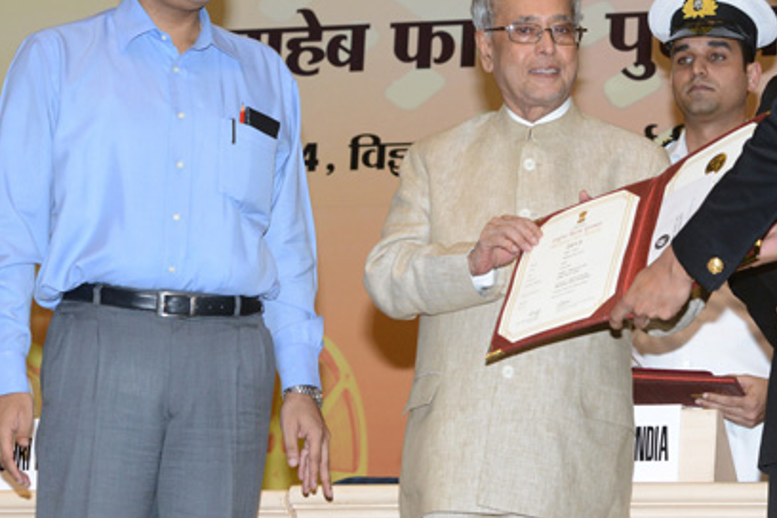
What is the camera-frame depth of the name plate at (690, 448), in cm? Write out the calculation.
Edge pixels: (633, 444), (729, 444)
True size parallel to the image plane ≈ 21.4 cm
Size in the image = 729 - 633 = 96 px
Focal length ≈ 1490 px
Depth = focal length · true size / size in the image = 1490 · 21.4 / 96 = 332.1 cm
